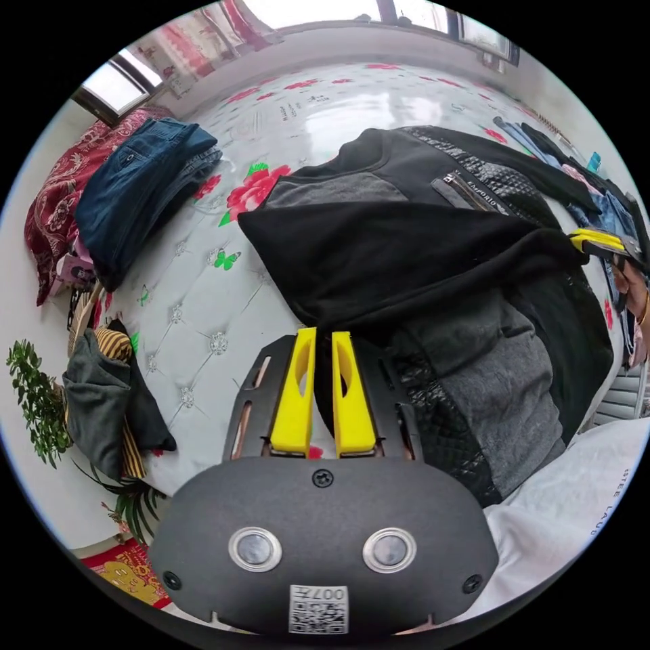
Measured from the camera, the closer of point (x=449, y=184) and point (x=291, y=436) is point (x=291, y=436).
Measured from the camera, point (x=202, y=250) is 24.8 cm away.
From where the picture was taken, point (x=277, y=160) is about 24.9 cm away.
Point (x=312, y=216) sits 18.9 cm from the camera.
